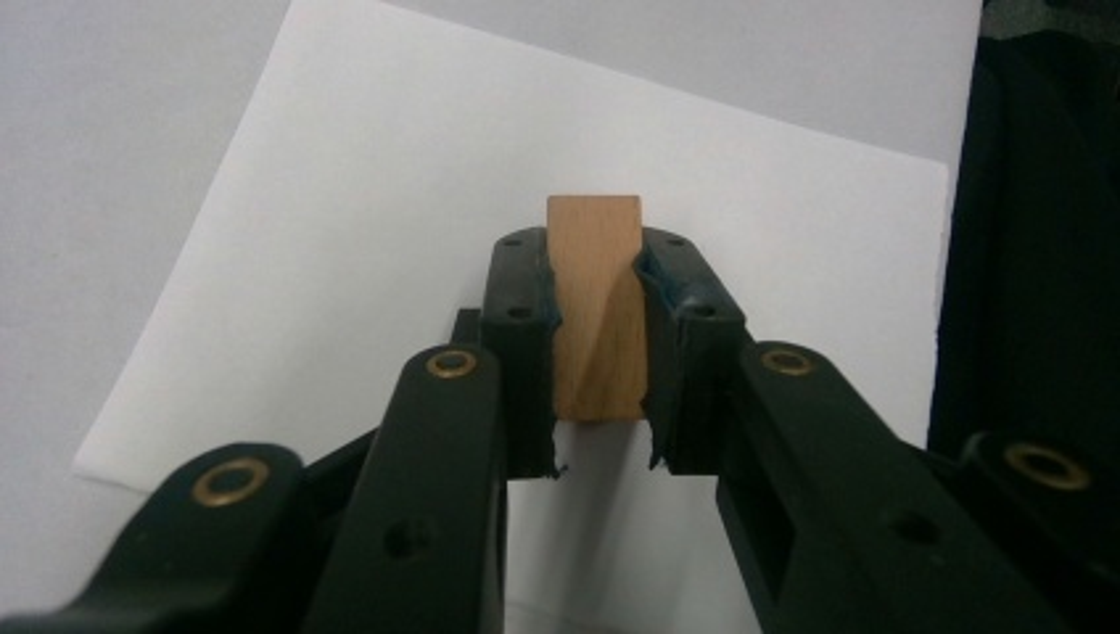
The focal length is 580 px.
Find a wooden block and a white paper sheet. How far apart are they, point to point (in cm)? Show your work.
Wooden block: pixel (593, 220), depth ≈ 9.9 cm
White paper sheet: pixel (421, 125), depth ≈ 11.8 cm
Offset across the image ≈ 4.1 cm
Depth offset = 11.8 − 9.9 = 1.9 cm
Total distance = √(offset across the image² + depth offset²) = √(4.1² + 1.9²) = 4.5 cm
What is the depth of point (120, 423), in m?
0.103
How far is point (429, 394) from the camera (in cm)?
7.0
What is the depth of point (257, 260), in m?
0.110
